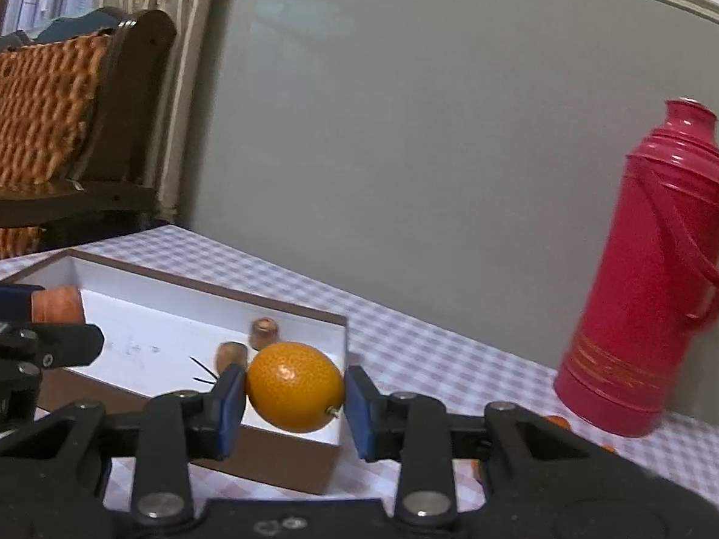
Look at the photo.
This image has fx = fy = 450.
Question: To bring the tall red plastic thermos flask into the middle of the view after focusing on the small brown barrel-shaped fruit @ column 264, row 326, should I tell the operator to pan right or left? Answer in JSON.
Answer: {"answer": "right"}

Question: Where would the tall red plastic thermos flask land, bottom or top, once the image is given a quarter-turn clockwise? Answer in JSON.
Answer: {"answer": "bottom"}

